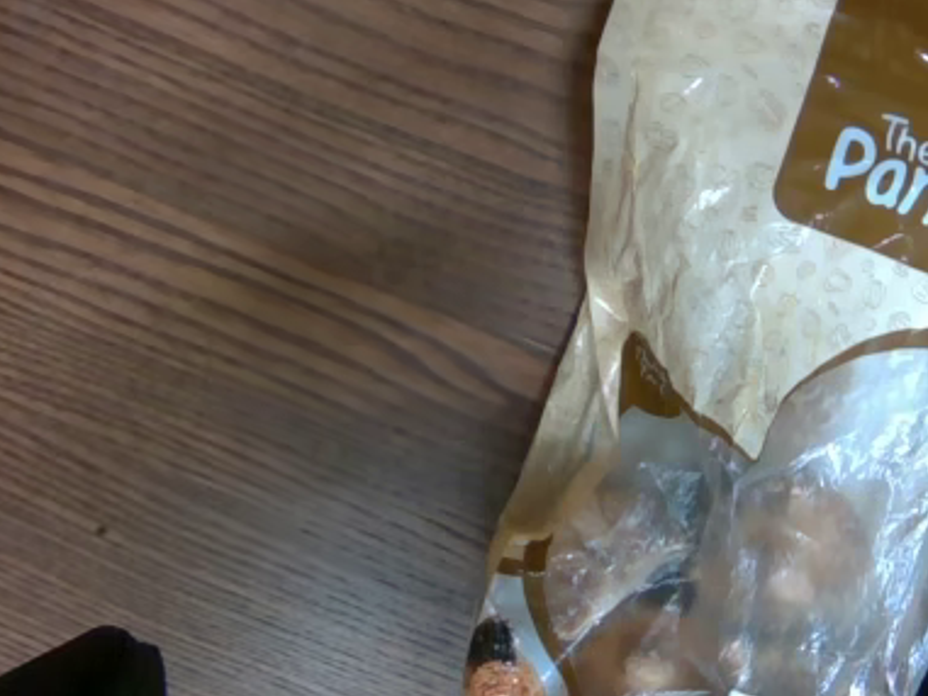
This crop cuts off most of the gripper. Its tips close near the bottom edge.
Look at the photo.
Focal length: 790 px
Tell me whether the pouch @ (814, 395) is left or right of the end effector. Right
